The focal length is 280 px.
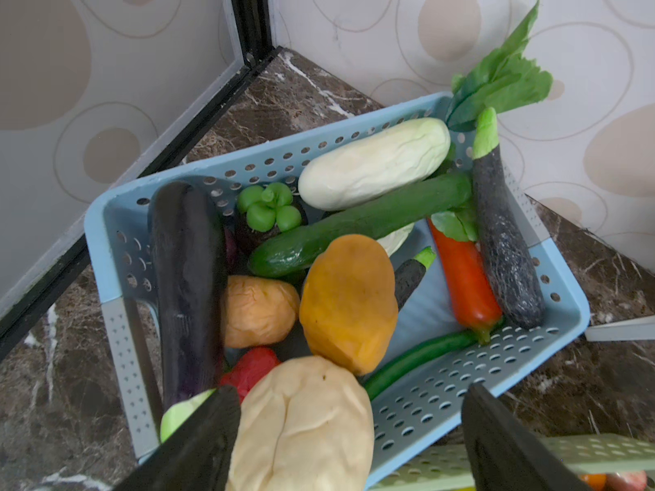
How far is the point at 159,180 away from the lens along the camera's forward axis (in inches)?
7.56

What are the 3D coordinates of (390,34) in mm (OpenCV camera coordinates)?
(66, -205, 281)

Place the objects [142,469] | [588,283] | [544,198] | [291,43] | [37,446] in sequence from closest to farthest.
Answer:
[142,469] < [37,446] < [588,283] < [544,198] < [291,43]

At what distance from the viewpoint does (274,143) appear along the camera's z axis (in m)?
0.206

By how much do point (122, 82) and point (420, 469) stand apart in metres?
0.385

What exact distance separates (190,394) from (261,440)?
4.6cm

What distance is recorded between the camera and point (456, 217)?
23.6cm

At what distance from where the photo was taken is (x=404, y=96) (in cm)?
32.1

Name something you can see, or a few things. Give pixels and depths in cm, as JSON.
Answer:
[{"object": "blue basket", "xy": [427, 404], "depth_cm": 18.5}, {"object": "pale potato", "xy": [303, 424], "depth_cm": 12.2}]

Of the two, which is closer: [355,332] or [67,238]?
[355,332]

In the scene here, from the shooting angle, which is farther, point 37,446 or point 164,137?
point 164,137

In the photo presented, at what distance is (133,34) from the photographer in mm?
257

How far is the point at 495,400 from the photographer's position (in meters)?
0.078

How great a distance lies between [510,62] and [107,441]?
40.6 centimetres

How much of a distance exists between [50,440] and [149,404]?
13.4 centimetres

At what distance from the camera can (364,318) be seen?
0.154m

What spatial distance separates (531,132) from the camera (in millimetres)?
276

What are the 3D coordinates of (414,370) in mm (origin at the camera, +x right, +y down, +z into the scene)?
(77, 103, 235)
